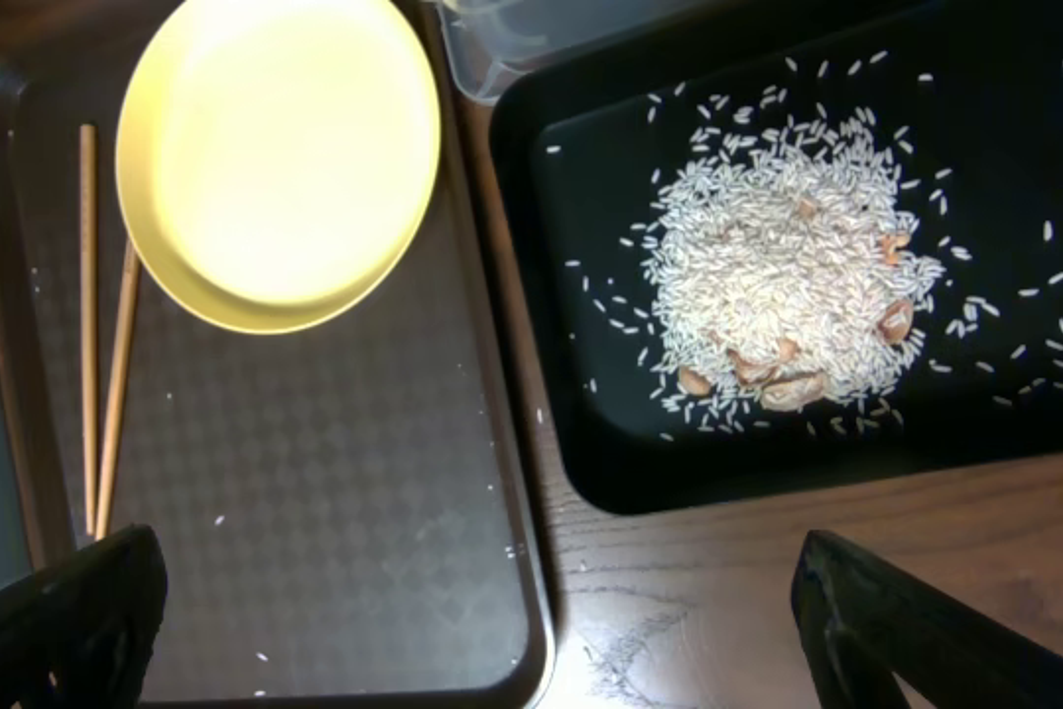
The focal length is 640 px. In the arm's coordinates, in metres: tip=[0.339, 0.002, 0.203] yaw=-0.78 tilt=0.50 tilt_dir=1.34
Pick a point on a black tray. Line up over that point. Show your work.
Black tray: pixel (1002, 115)
Spot straight below the gripper: (595, 425)
Error right in the picture ≈ 0.158 m
Error up in the picture ≈ 0.129 m
Picture right, in the arm's axes = (cos(yaw), sin(yaw)) = (cos(-0.78), sin(-0.78)) = (0.711, -0.703)
Picture up, in the arm's axes = (-sin(yaw), cos(yaw)) = (0.703, 0.711)
Move = error right × picture right + error up × picture up = 0.158 × (0.711, -0.703) + 0.129 × (0.703, 0.711) = (0.203, -0.019) m
Goal = tip + move = (0.339, 0.002) + (0.203, -0.019) = (0.542, -0.017) m
Distance to move = √(0.203² + (-0.019)²) = 0.204 m
Lined up before the move (within 0.02 m)? 0.204 ≥ 0.02, so no
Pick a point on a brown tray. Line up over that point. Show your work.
Brown tray: pixel (321, 481)
Spot straight below the gripper: (595, 425)
Error right in the picture ≈ -0.142 m
Error up in the picture ≈ -0.036 m
Picture right, in the arm's axes = (cos(yaw), sin(yaw)) = (cos(-0.78), sin(-0.78)) = (0.711, -0.703)
Picture up, in the arm's axes = (-sin(yaw), cos(yaw)) = (0.703, 0.711)
Move = error right × picture right + error up × picture up = -0.142 × (0.711, -0.703) + (-0.036) × (0.703, 0.711) = (-0.126, 0.074) m
Goal = tip + move = (0.339, 0.002) + (-0.126, 0.074) = (0.213, 0.076) m
Distance to move = √((-0.126)² + 0.074²) = 0.146 m
Lined up before the move (within 0.02 m)? 0.146 ≥ 0.02, so no
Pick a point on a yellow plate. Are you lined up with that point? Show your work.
Yellow plate: pixel (282, 125)
Spot straight below the gripper: (595, 425)
Error right in the picture ≈ -0.163 m
Error up in the picture ≈ 0.152 m
Picture right, in the arm's axes = (cos(yaw), sin(yaw)) = (cos(-0.78), sin(-0.78)) = (0.711, -0.703)
Picture up, in the arm's axes = (-sin(yaw), cos(yaw)) = (0.703, 0.711)
Move = error right × picture right + error up × picture up = -0.163 × (0.711, -0.703) + 0.152 × (0.703, 0.711) = (-0.009, 0.223) m
Goal = tip + move = (0.339, 0.002) + (-0.009, 0.223) = (0.330, 0.225) m
Distance to move = √((-0.009)² + 0.223²) = 0.223 m
Lined up (within 0.02 m)? 0.223 ≥ 0.02, so no
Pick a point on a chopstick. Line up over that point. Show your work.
Chopstick: pixel (89, 128)
Spot straight below the gripper: (595, 425)
Error right in the picture ≈ -0.290 m
Error up in the picture ≈ 0.161 m
Picture right, in the arm's axes = (cos(yaw), sin(yaw)) = (cos(-0.78), sin(-0.78)) = (0.711, -0.703)
Picture up, in the arm's axes = (-sin(yaw), cos(yaw)) = (0.703, 0.711)
Move = error right × picture right + error up × picture up = -0.290 × (0.711, -0.703) + 0.161 × (0.703, 0.711) = (-0.093, 0.318) m
Goal = tip + move = (0.339, 0.002) + (-0.093, 0.318) = (0.246, 0.320) m
Distance to move = √((-0.093)² + 0.318²) = 0.331 m
Lined up before the move (within 0.02 m)? 0.331 ≥ 0.02, so no
